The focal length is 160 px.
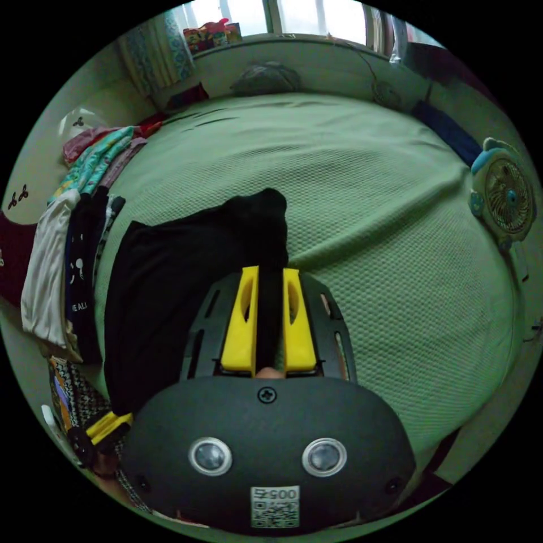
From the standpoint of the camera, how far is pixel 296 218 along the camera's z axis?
8.70 inches

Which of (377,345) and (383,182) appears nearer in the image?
(377,345)

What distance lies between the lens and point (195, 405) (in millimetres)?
40

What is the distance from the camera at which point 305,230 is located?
0.696ft

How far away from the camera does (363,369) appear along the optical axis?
0.150 meters

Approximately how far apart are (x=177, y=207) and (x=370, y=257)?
1.076 ft

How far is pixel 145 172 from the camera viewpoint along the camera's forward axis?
346 millimetres

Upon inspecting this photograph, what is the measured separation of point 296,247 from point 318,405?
18.3 centimetres

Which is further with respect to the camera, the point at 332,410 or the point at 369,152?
the point at 369,152

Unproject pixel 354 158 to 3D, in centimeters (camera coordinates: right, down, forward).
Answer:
(17.2, -24.5, 25.3)

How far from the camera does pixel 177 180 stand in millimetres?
282

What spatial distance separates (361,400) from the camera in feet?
0.135

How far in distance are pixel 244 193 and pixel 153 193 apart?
0.795 feet

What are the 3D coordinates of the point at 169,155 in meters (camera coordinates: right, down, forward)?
(-0.330, -0.381, 0.354)

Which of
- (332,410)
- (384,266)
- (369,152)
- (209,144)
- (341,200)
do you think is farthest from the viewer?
(209,144)

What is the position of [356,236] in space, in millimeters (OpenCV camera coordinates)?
(105, -50, 179)

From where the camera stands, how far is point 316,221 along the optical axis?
0.708 ft

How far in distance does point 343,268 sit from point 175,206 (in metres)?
0.306

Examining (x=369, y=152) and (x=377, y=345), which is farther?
(x=369, y=152)

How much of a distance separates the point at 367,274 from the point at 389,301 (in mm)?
44

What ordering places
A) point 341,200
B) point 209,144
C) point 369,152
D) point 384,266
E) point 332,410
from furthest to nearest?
point 209,144 > point 369,152 > point 341,200 > point 384,266 > point 332,410

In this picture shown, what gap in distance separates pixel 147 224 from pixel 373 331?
0.411 m

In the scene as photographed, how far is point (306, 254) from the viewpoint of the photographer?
0.184 m
